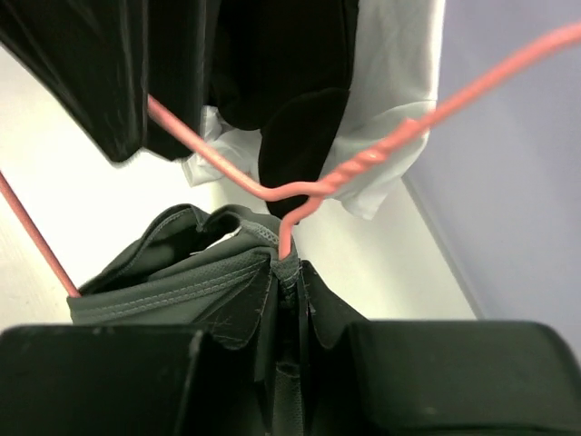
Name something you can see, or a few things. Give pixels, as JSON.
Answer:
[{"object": "pink hanger", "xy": [362, 163]}]

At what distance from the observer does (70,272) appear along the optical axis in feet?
1.307

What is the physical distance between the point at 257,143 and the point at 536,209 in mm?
420

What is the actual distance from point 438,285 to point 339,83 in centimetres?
46.4

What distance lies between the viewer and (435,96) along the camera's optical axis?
293mm

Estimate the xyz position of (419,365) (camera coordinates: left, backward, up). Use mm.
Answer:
(-11, -31, -13)

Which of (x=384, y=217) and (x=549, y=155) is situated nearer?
(x=549, y=155)

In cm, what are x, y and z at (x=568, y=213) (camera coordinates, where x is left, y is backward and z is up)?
(-39.2, -49.2, 0.5)

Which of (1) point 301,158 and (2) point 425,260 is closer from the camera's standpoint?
(1) point 301,158

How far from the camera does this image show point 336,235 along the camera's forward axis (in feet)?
1.846

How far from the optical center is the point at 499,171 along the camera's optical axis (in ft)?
1.776

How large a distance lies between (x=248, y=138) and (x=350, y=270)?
0.254 meters

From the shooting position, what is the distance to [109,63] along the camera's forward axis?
0.338ft

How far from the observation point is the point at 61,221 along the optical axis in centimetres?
40.7

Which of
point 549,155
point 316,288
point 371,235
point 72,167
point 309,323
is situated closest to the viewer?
point 309,323

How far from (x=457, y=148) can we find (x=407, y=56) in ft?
1.051

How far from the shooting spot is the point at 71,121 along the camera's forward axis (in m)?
0.440

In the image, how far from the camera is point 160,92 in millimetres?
113
